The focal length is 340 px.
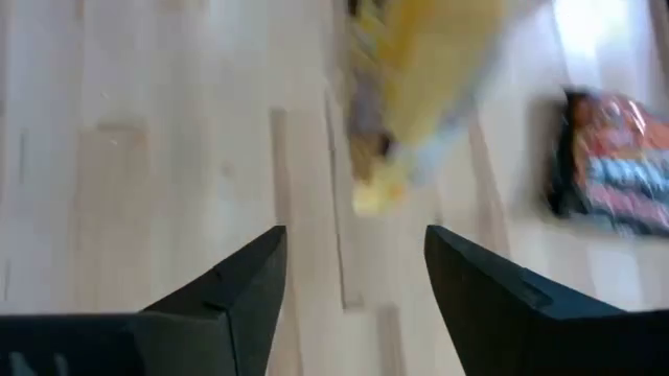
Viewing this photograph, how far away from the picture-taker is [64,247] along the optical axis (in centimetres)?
22.3

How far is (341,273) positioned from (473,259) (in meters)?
0.178

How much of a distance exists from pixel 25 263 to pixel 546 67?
0.434 metres

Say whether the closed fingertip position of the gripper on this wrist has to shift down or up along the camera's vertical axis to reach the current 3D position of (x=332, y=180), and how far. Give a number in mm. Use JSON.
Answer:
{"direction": "up", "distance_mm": 25}

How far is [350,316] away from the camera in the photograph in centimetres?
24.8

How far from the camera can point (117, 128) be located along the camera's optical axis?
0.239 metres

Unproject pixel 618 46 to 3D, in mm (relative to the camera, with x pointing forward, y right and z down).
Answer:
(325, 277, -137)

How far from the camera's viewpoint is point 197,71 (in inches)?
9.99

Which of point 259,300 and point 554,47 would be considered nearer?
point 259,300

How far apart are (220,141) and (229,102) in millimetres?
31

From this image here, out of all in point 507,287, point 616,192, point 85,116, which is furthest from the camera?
point 616,192

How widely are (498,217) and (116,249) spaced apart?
0.287 m

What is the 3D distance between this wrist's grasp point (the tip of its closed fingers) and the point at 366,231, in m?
0.152

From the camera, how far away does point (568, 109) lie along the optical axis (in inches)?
11.40

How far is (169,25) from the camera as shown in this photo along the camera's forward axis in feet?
0.836

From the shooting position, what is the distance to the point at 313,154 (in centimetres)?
26.1

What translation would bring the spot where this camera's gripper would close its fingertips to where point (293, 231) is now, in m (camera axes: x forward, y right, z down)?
(0.141, -0.038, 0.013)

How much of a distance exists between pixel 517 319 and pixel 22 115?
305 millimetres

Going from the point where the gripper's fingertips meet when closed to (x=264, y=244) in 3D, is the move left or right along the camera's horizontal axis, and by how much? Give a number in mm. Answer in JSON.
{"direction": "left", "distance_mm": 28}

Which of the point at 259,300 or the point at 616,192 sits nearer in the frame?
the point at 259,300

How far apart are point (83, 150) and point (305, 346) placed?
0.206m

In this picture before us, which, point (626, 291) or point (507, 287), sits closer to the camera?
point (507, 287)

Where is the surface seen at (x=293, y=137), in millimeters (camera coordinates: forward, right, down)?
(260, -29, -39)

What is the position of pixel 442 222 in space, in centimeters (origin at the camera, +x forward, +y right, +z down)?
(27.1, 8.9, 2.8)

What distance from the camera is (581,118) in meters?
0.278

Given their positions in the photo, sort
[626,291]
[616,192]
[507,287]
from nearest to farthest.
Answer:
1. [507,287]
2. [616,192]
3. [626,291]

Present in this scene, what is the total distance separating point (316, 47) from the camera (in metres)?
0.273
